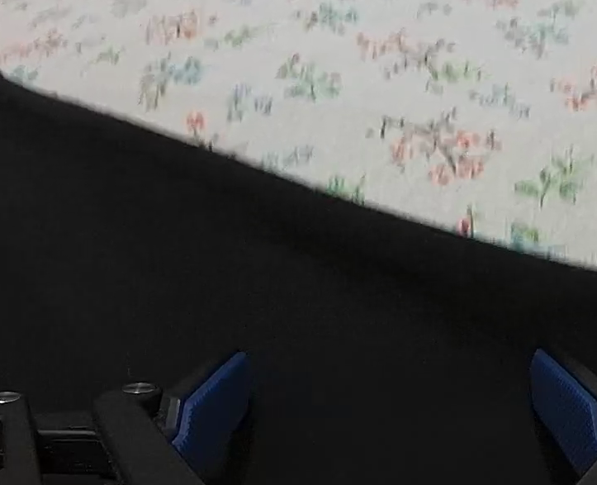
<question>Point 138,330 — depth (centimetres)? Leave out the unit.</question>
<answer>16.5</answer>
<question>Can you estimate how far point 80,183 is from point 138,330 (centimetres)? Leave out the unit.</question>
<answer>7.8</answer>
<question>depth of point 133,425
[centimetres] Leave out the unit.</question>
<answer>8.5</answer>
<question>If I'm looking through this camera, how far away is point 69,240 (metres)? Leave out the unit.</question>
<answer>0.194</answer>
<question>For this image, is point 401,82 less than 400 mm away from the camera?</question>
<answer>yes</answer>
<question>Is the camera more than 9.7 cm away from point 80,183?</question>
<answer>yes</answer>
